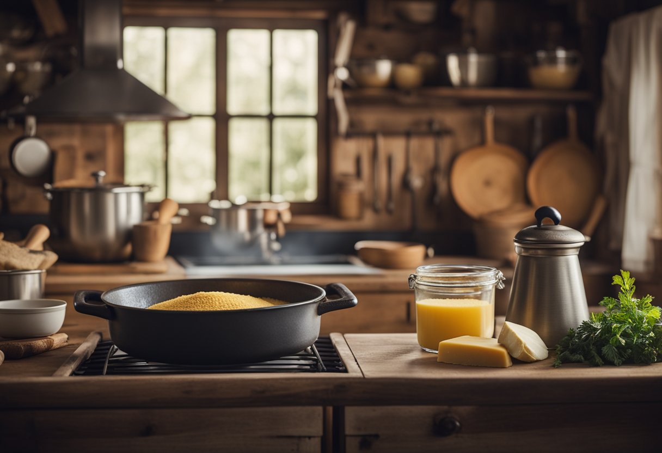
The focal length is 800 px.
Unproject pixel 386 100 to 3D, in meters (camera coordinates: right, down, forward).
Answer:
(0.28, -0.63, 3.99)

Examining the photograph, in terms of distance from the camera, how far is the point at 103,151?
3.89 metres

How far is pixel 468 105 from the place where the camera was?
4082mm

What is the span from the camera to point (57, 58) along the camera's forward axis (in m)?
3.79

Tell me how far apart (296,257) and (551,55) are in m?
1.55

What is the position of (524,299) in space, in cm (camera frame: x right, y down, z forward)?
(39, 15, 162)

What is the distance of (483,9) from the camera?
402cm

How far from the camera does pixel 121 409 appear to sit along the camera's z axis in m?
1.35

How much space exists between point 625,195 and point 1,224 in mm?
2926

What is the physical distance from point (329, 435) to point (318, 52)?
293 cm

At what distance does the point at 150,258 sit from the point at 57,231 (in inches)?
15.4

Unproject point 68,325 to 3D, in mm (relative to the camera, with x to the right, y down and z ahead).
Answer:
(-650, 244, 1975)

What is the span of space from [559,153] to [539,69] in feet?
1.50

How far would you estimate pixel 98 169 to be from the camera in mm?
3871

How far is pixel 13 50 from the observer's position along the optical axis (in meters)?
3.79

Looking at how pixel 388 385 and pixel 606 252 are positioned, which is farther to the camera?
pixel 606 252

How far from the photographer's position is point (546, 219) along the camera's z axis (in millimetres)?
3146

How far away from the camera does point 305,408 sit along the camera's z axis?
1380 mm

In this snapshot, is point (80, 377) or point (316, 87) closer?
point (80, 377)

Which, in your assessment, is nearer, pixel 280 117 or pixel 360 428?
pixel 360 428

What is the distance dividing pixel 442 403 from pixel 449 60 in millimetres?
2672
